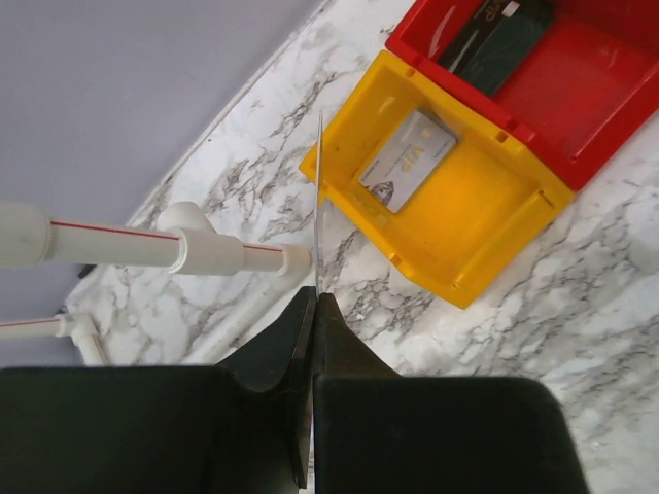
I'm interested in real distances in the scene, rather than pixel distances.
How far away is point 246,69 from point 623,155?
15.86 inches

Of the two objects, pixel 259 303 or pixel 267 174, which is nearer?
pixel 259 303

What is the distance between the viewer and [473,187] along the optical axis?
0.354 m

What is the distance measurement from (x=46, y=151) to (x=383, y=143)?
0.375 m

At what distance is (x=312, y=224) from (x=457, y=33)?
0.744 feet

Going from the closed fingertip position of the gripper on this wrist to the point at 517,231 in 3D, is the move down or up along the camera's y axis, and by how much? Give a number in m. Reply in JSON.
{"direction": "up", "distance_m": 0.034}

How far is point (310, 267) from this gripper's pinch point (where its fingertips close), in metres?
0.288

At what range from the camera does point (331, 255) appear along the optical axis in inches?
16.76

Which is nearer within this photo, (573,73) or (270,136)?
(573,73)

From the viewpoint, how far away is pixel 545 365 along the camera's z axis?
322 mm

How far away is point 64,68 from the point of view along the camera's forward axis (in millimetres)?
385

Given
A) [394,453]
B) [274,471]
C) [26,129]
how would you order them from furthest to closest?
[26,129] → [274,471] → [394,453]

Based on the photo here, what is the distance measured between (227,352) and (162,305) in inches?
5.39

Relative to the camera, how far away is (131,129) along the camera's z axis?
479 millimetres

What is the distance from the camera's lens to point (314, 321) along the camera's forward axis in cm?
11.1

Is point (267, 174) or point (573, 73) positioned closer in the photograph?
point (573, 73)

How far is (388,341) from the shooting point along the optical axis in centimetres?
38.9

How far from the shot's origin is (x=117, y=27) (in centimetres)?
37.6

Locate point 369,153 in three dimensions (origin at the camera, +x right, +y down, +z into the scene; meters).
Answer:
(0.037, -0.098, 0.401)

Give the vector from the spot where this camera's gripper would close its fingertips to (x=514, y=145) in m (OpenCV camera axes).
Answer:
(0.128, -0.090, 0.119)

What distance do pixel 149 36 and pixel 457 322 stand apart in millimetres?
406

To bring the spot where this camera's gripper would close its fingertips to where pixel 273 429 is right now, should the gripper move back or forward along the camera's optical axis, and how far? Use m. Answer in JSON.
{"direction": "back", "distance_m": 0.097}

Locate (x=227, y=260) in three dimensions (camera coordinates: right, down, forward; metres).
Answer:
(-0.083, 0.007, 0.317)

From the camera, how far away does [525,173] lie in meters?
0.291

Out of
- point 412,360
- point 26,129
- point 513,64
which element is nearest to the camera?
point 513,64

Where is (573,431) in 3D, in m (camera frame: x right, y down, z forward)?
(0.187, 0.140, 0.310)

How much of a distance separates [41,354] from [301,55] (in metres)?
0.629
